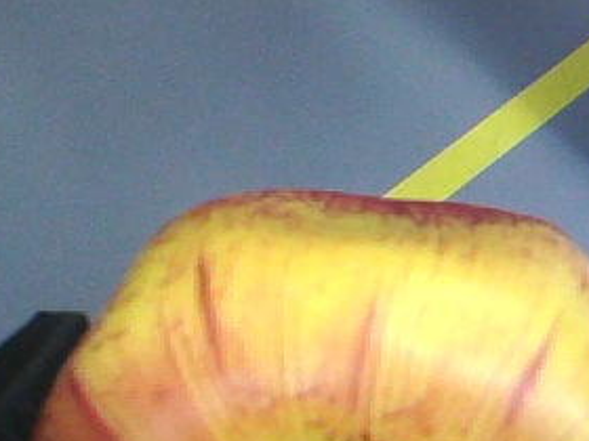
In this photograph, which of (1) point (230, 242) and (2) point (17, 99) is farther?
(2) point (17, 99)

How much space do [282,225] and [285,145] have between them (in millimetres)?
1218

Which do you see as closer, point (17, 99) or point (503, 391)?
point (503, 391)

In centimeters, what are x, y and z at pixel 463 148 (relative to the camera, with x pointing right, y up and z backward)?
(21.1, 9.1, -128.1)

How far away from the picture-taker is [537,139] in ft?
4.174

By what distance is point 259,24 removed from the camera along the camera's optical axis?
4.658 ft

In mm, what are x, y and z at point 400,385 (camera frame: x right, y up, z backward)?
(10, -15, -94)

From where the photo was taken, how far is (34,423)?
0.101 m

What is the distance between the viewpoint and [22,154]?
136.1 centimetres

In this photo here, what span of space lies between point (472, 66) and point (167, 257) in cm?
127.7

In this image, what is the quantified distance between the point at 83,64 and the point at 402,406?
1379 millimetres

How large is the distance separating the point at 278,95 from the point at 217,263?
1268 millimetres

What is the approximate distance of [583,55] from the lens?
1326 mm

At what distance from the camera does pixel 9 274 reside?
50.37 inches

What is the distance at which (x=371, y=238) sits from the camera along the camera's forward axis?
0.102 metres

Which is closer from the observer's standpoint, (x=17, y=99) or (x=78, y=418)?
(x=78, y=418)

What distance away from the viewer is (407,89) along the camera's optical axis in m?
1.337

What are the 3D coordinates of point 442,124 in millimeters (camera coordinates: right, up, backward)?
(188, 122, -1303)

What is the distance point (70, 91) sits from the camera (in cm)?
140.3

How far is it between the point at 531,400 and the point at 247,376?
2.6cm

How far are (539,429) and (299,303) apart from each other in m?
0.024
